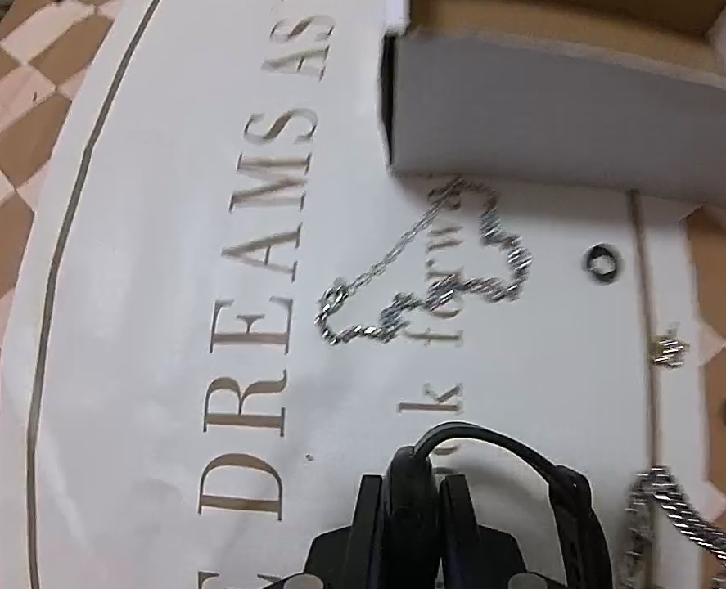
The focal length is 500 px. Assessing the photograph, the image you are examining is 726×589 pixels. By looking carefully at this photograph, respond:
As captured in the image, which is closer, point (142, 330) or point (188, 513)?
point (188, 513)

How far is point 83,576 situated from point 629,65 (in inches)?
9.61

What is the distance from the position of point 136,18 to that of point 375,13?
12.9 cm

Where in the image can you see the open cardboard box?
(579,49)

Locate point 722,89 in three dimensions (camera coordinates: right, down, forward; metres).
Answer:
(0.108, -0.068, 0.117)

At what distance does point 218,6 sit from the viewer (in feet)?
0.72

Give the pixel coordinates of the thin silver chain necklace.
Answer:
(431, 278)

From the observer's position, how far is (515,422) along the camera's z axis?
5.96 inches

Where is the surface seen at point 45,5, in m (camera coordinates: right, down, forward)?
(-0.211, -0.196, 0.241)

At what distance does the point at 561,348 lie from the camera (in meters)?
0.16

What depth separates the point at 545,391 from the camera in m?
0.15

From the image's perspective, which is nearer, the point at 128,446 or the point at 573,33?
the point at 128,446

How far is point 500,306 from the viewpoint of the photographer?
6.45 inches

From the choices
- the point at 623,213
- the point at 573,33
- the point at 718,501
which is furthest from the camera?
the point at 573,33

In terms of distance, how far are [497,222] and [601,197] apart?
0.05 m

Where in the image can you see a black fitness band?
(412, 528)

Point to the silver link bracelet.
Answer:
(677,540)

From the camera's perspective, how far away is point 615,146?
15.6 centimetres

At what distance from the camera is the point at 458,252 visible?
0.17m

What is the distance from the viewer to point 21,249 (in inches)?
7.13

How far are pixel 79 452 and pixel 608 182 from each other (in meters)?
0.22
